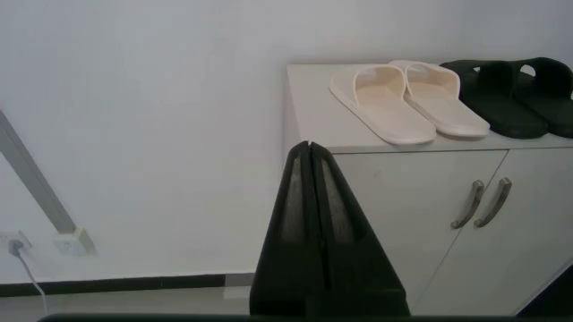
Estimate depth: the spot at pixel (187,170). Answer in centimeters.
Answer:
60.7 centimeters
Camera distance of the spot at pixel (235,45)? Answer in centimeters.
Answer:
47.6 centimeters
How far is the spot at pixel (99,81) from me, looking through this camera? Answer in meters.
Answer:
0.485 meters
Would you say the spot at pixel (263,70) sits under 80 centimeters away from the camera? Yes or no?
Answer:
Yes
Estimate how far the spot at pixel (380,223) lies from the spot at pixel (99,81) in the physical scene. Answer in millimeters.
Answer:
496 millimeters
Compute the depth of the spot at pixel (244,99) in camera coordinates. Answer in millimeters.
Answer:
530 millimeters
